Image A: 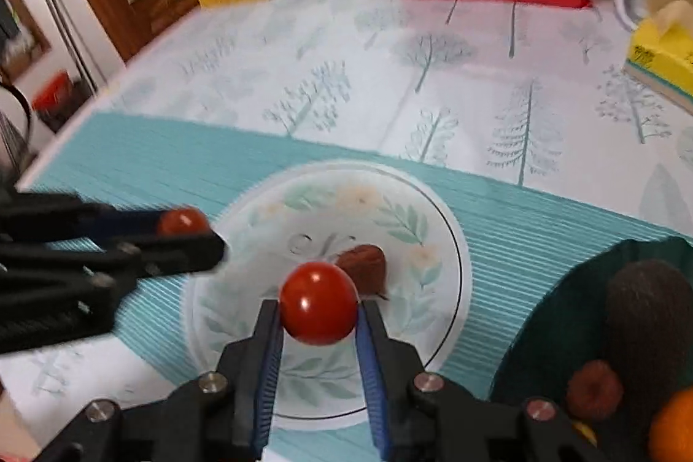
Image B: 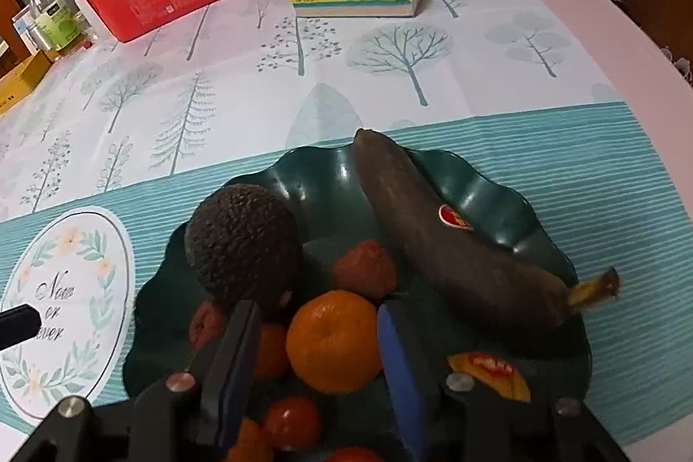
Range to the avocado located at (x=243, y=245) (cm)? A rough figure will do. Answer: About 17 centimeters from the camera.
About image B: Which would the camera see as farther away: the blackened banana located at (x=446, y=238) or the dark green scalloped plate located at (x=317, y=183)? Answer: That would be the dark green scalloped plate.
